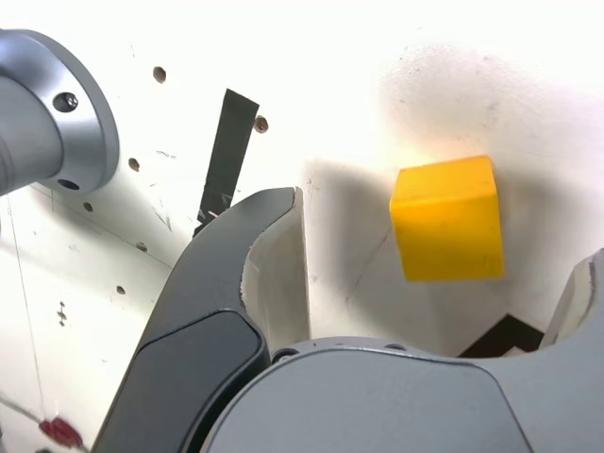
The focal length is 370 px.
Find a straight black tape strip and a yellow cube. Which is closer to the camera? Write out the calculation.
Straight black tape strip: pixel (226, 151), depth ≈ 21.3 cm
Yellow cube: pixel (448, 218), depth ≈ 14.5 cm
Depths: 14.5 < 21.3
Answer: yellow cube
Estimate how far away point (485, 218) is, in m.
0.140
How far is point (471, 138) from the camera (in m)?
0.165
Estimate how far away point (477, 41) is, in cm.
14.7
